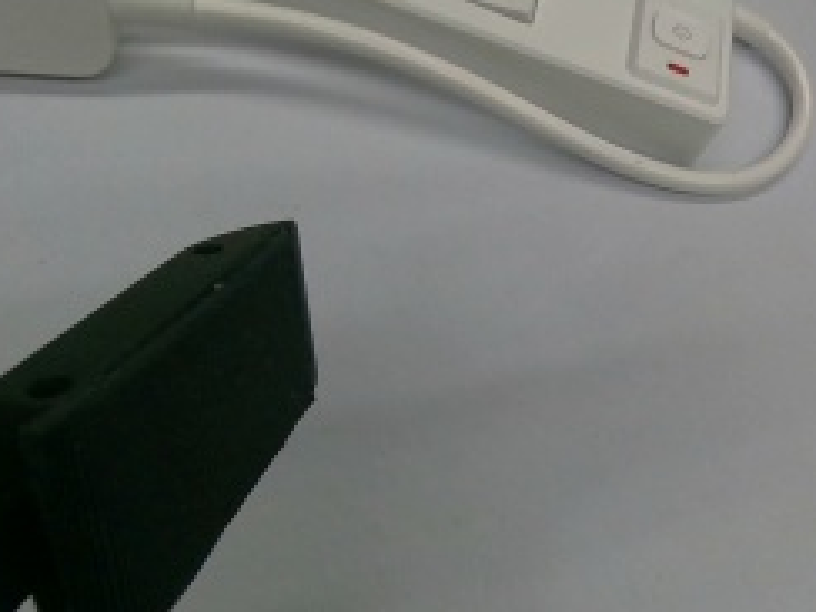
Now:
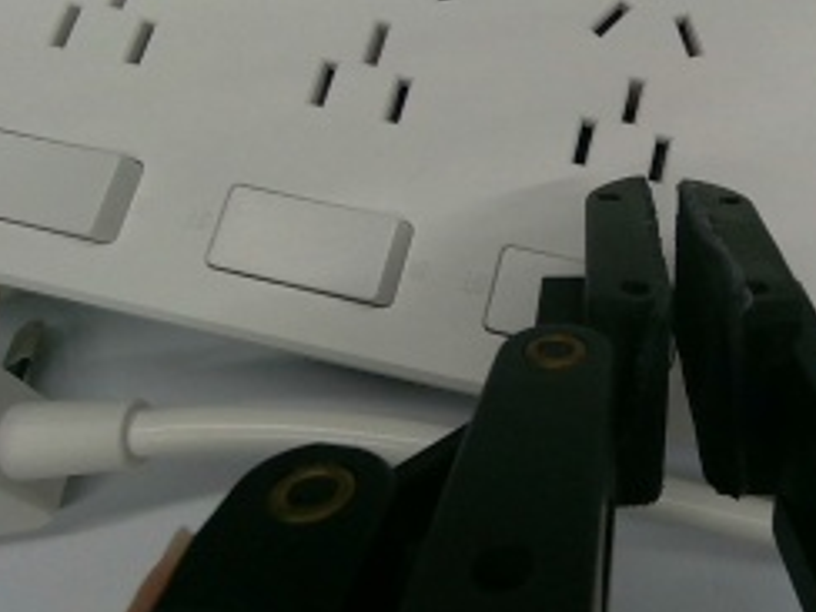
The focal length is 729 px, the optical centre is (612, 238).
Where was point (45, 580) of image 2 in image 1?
[81, 119]
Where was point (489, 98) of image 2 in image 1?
out of view
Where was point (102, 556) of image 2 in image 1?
[126, 112]
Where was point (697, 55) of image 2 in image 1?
out of view
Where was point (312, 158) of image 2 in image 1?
out of view
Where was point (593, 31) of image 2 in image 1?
out of view
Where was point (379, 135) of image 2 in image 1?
out of view
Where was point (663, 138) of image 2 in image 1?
out of view
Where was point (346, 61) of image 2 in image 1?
out of view
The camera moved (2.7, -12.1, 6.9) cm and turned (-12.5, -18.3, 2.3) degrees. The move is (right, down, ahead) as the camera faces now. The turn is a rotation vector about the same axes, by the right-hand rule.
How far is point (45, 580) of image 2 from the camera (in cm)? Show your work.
In image 1: (81, 119)
Lens distortion: small
Corrected for the turn = (81, 119) rotated by (12.5, 18.3, -2.3) degrees = (355, -5)
Shift in y = -5 - 580 = -585 px
Pixels from centre = -5 - 238 = -243 px
Depth = (focal length · move down - pixels from centre · move ahead) / shift = (729 · (-12.1) - (-243) · 6.9) / (-585) = (-8820.9 - (-1676.7)) / (-585) = -7144.2 / (-585) = 12.2 cm
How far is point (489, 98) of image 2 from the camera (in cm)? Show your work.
In image 1: out of view, so can't triangulate
Depth ≈ 12.0 cm
